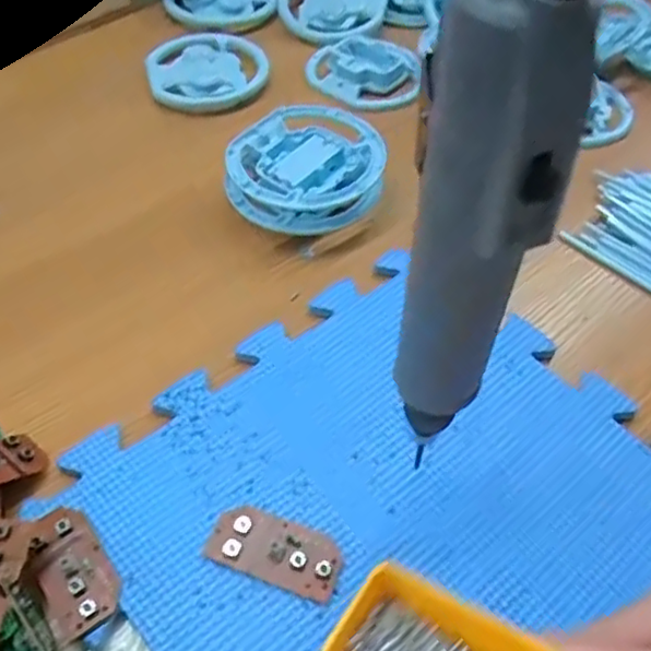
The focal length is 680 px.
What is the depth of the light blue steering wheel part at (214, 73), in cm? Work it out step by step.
Edges: (146, 73), (270, 73)
True size ≈ 10.4 cm
Apparent size = 270 - 146 = 124 px
Depth = focal length * true size / apparent size = 680 * 10.4 / 124 = 57.0 cm
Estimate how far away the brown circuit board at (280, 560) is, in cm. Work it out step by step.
Edges: (214, 525), (339, 576)
True size ≈ 6.1 cm
Apparent size = sqrt((339 - 214)^2 + (576 - 525)^2) = 135 px
Depth = focal length * true size / apparent size = 680 * 6.1 / 135 = 30.7 cm
